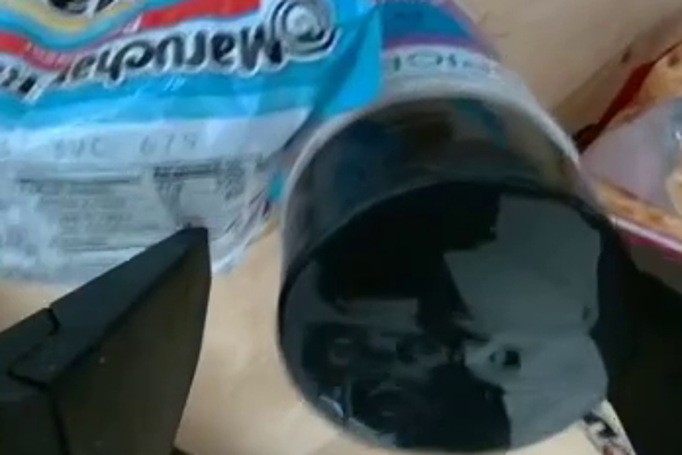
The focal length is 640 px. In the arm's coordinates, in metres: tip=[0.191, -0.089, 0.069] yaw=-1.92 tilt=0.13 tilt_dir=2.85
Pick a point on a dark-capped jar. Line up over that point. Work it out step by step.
Dark-capped jar: pixel (445, 273)
Where the gripper would land: (381, 244)
Offset right in the picture ≈ 0.004 m
Offset up in the picture ≈ 0.018 m (as if seen from straight overhead; perspective puts the point's pixel below the landing spot)
Picture right, in the arm's axes = (cos(yaw), sin(yaw)) = (cos(-1.92), sin(-1.92)) = (-0.342, -0.940)
Picture up, in the arm's axes = (-sin(yaw), cos(yaw)) = (0.940, -0.342)
Move = offset right × picture right + offset up × picture up = 0.004 × (-0.342, -0.940) + 0.018 × (0.940, -0.342) = (0.016, -0.010) m
New position = tip + move = (0.191, -0.089) + (0.016, -0.010) = (0.207, -0.099) m
Distance to move = √(0.016² + (-0.010)²) = 0.019 m
Lined up already (within 0.02 m)? 0.019 < 0.02, so yes
